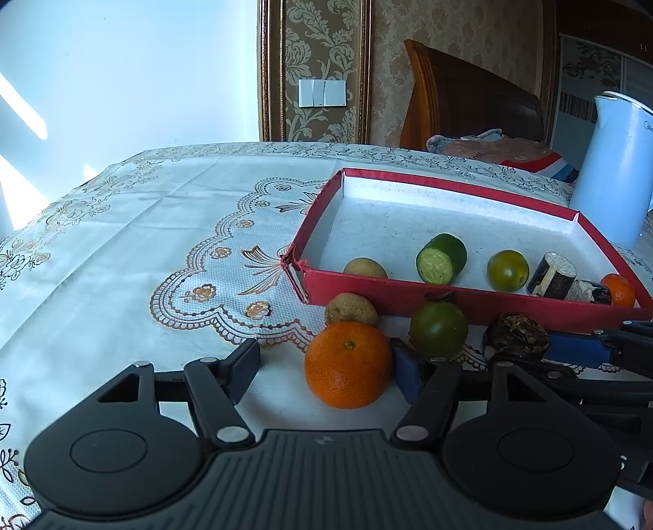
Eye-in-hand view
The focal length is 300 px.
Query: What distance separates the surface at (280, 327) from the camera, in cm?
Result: Roughly 18.3 centimetres
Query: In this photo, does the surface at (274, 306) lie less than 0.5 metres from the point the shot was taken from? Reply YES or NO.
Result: YES
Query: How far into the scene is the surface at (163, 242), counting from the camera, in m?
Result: Roughly 0.262 metres
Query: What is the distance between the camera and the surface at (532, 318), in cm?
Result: Roughly 16.9 centimetres
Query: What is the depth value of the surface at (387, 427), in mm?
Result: Roughly 132 millimetres
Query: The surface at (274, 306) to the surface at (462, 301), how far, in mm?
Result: Roughly 119 millimetres
